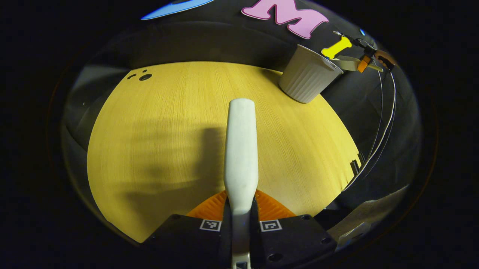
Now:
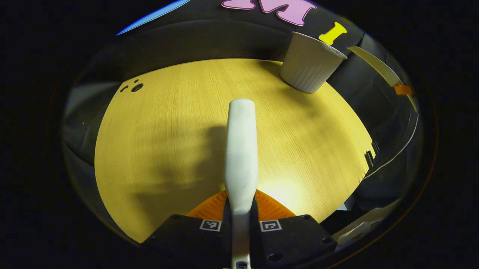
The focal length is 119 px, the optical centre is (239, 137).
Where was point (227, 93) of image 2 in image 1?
[230, 94]
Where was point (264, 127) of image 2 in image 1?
[261, 129]
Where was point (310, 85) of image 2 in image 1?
[304, 96]
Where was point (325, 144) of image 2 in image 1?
[315, 151]
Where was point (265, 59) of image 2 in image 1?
[266, 67]
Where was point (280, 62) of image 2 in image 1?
[281, 73]
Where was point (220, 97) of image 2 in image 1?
[224, 98]
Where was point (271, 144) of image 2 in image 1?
[267, 145]
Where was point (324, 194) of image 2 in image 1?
[312, 196]
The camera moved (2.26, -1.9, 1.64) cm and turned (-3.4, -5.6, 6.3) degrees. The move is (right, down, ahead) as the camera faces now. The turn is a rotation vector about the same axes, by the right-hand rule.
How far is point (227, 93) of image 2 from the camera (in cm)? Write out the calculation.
Same point in image 1: (230, 94)
Lens distortion: too large to triangulate
Depth ≈ 29.3 cm
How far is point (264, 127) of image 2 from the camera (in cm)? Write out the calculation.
Same point in image 1: (261, 129)
Lens distortion: small
With the camera's turn undone = (261, 129) rotated by (3.4, 5.6, -6.3) degrees = (272, 119)
Parallax in x = 272 - 264 = 8 px, too small to triangulate
Depth ≈ 25.8 cm
